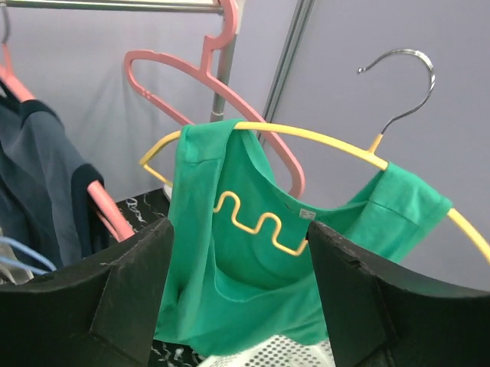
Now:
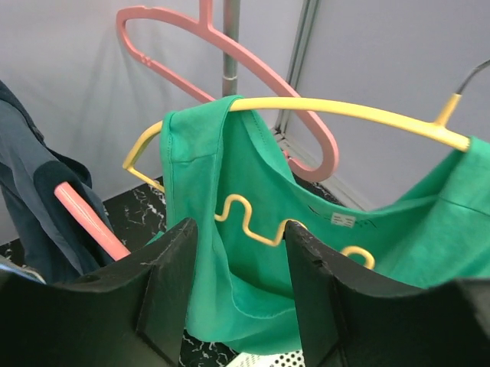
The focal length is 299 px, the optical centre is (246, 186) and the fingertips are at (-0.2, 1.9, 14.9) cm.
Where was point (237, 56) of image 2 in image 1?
[228, 97]
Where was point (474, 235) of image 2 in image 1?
[389, 226]
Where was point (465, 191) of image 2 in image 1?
[384, 196]
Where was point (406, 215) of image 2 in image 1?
[349, 212]
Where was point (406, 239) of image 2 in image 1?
[349, 229]
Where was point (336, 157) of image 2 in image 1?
[302, 181]
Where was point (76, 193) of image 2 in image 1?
[103, 190]
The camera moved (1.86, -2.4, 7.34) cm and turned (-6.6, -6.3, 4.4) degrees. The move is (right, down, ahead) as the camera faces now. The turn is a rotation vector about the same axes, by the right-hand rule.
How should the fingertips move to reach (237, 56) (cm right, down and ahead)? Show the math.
Same point in image 1: (228, 97)
Lens distortion: small
Corrected for the turn = (228, 97) rotated by (6.6, 6.3, -4.4) degrees = (252, 59)
Shift in x = 252 - 237 = 15 px
Pixels from centre = 252 - 246 = 6 px
Depth = (focal length * move right - pixels from centre * move ahead) / shift = (299 * 1.86 - 6 * 7.34) / 15 = (556.14 - 44.04) / 15 = 512.1 / 15 = 34.1 cm
Right of the camera ~ -1.0 cm
Down from the camera ~ -15.0 cm
From the fingertips = (right, down, depth) - fingertips = (-1.0, -15.0, 34.1) - (-0.2, 1.9, 14.9) = (-0.8, -16.9, 19.2) cm
Between the fingers? no
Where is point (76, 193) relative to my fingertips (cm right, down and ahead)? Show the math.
Same point in image 1: (103, 190)
Lens distortion: small
Corrected for the turn = (103, 190) rotated by (6.6, 6.3, -4.4) degrees = (141, 165)
Shift in x = 141 - 76 = 65 px
Pixels from centre = 141 - 246 = -105 px
Depth = (focal length * move right - pixels from centre * move ahead) / shift = (299 * 1.86 - (-105) * 7.34) / 65 = (556.14 - (-770.7)) / 65 = 1326.84 / 65 = 20.4 cm
Right of the camera = (x - centre x) * depth / focal length = (76 - 246) * 20.4 / 299 = -11.6 cm
Down from the camera = (y - centre y) * depth / focal length = (193 - 186) * 20.4 / 299 = 0.5 cm
From the fingertips = (right, down, depth) - fingertips = (-11.6, 0.5, 20.4) - (-0.2, 1.9, 14.9) = (-11.4, -1.4, 5.5) cm
Between the fingers? no
